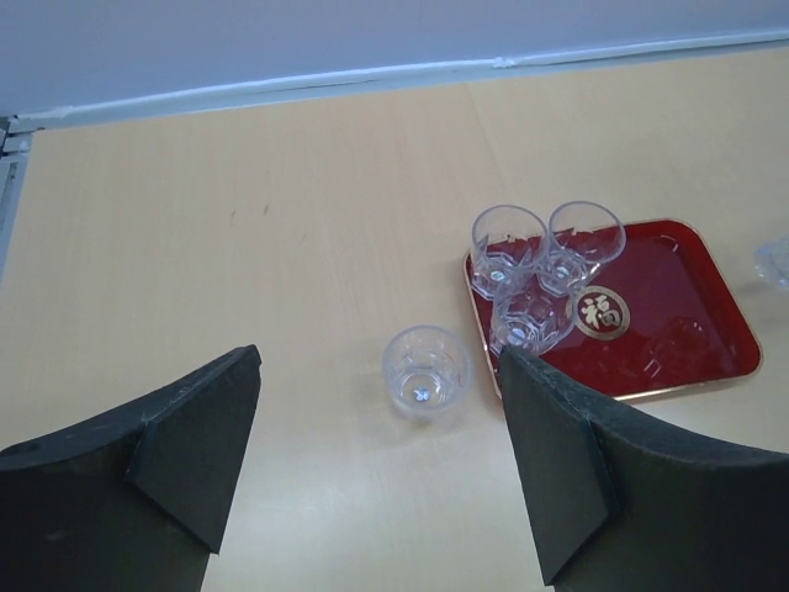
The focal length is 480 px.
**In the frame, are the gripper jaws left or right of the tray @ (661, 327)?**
left

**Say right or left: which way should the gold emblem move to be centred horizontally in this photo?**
left

